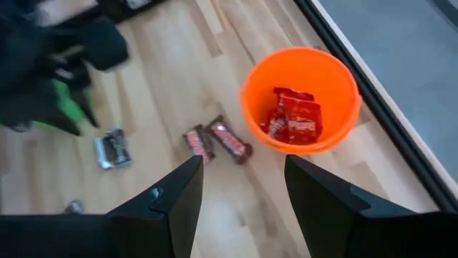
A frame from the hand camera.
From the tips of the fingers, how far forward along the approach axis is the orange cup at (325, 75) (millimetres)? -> 247
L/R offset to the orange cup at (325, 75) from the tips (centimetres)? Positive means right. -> 13.0
